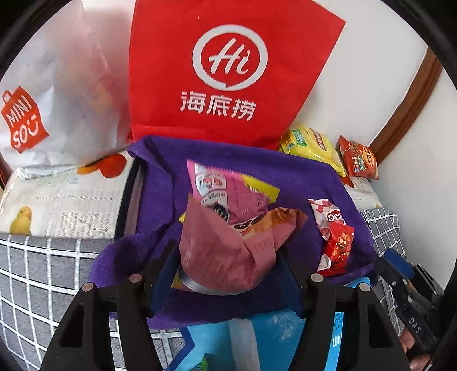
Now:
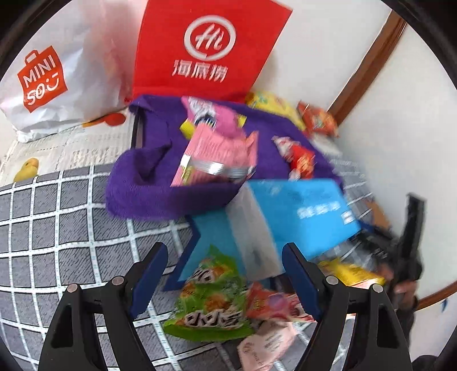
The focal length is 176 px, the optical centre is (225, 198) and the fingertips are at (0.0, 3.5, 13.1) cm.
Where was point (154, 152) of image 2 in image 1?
[148, 239]
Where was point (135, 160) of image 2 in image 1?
[119, 255]
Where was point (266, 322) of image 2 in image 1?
out of view
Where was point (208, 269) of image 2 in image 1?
out of view
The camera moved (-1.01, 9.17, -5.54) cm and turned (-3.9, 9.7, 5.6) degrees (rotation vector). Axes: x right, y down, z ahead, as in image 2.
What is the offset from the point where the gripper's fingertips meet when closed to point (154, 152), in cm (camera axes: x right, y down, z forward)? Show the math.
In image 1: (148, 239)
Lens distortion: too large to triangulate
Depth ≈ 19.4 cm
Right of the camera ≈ -8.4 cm
Down from the camera ≈ -5.4 cm
Offset = (right, down, depth) - fingertips = (-8.4, -5.4, 19.4) - (0.0, 3.5, 13.1) = (-8.4, -8.9, 6.3) cm
Between the fingers? no
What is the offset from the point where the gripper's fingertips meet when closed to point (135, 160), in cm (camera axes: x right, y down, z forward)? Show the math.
In image 1: (119, 255)
Lens distortion: too large to triangulate
Depth ≈ 15.6 cm
Right of the camera ≈ -8.9 cm
Down from the camera ≈ -3.7 cm
Offset = (right, down, depth) - fingertips = (-8.9, -3.7, 15.6) - (0.0, 3.5, 13.1) = (-8.9, -7.2, 2.5) cm
Between the fingers? no
